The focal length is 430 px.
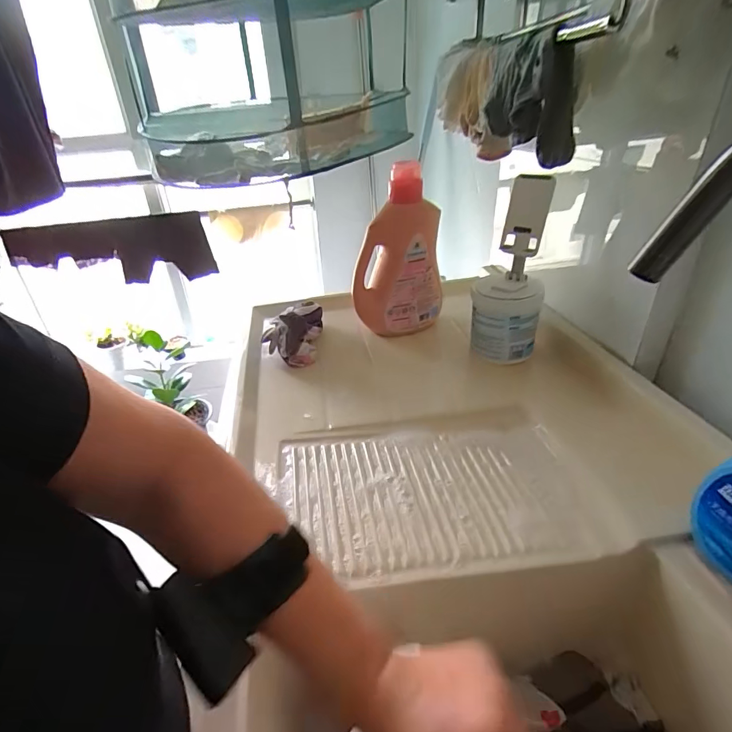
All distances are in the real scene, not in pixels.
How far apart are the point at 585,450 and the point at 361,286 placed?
1.531 feet

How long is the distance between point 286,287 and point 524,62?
1.549 metres

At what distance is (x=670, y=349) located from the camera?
0.599 m

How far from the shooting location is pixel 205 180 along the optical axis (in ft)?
2.837

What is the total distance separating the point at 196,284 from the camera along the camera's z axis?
184.2cm

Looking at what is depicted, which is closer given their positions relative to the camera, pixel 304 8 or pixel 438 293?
pixel 438 293

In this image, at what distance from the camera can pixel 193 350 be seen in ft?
6.560

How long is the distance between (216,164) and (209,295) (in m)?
1.126

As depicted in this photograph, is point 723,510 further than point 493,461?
No

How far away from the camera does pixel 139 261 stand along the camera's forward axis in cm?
173.0

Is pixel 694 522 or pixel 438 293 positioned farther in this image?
pixel 438 293

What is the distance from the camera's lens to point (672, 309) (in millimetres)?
598

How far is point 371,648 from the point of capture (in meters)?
0.257

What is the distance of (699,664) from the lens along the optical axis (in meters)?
0.422

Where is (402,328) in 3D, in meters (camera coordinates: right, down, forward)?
(0.068, -0.073, 0.849)

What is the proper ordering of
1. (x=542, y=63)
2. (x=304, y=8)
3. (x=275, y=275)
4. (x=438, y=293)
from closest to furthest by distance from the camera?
(x=542, y=63) < (x=438, y=293) < (x=304, y=8) < (x=275, y=275)

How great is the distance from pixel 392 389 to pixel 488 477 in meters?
0.240

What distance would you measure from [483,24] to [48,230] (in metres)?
1.637

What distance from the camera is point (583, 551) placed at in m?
0.464

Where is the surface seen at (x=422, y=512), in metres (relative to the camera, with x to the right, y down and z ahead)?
(0.064, 0.169, 0.501)

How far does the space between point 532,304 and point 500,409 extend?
0.175 metres

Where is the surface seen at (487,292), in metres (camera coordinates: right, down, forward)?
(0.198, -0.121, 0.729)

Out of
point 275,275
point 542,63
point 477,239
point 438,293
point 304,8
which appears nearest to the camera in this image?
point 542,63
